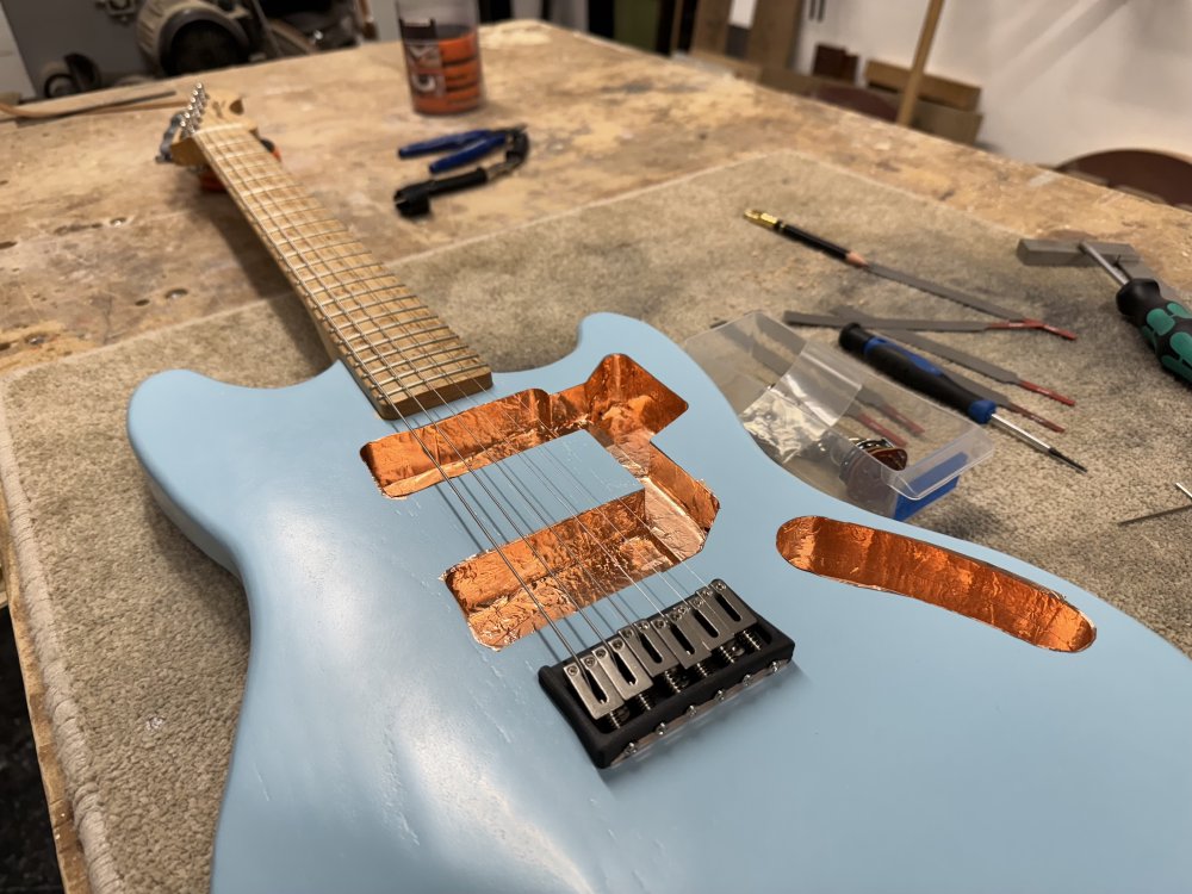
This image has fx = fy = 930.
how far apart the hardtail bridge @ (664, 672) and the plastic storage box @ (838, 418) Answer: around 0.21 m
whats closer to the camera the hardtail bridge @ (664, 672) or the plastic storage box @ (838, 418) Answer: the hardtail bridge
